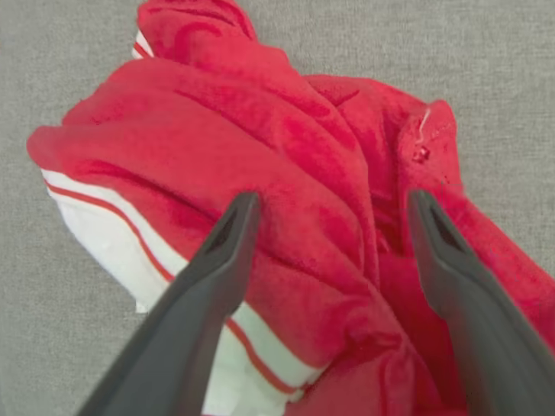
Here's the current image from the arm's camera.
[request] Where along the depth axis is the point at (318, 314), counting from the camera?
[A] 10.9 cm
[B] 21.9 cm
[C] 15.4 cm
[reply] A
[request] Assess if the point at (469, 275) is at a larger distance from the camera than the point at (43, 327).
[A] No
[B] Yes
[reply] A
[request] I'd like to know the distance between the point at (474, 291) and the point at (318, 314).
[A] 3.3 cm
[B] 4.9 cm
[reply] B
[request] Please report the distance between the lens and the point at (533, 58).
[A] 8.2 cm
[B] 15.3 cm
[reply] B
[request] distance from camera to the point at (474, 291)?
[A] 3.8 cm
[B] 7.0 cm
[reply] B
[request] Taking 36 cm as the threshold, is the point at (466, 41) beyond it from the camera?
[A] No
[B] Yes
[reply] A
